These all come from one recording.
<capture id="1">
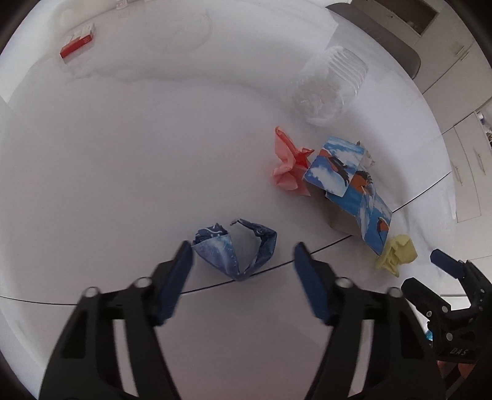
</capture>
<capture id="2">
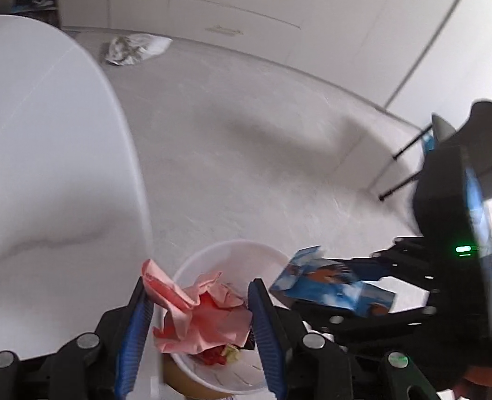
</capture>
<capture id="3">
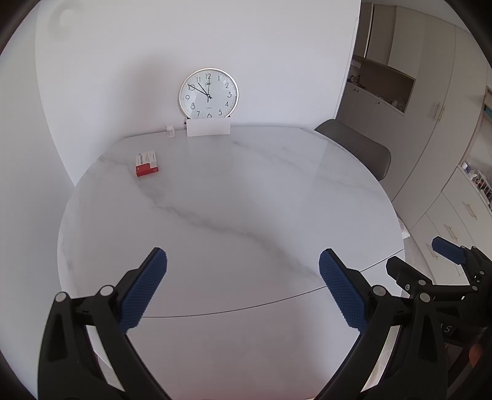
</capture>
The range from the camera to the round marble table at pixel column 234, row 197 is 56 cm.
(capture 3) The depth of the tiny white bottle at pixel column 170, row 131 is 77 cm.
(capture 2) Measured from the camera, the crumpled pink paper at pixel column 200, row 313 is 12 cm away.
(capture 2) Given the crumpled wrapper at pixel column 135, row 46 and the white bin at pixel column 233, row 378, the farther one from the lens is the crumpled wrapper.
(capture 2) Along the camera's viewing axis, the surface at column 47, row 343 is 15 cm out.
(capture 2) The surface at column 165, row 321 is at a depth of 11 cm.
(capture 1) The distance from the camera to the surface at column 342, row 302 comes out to 6 cm.
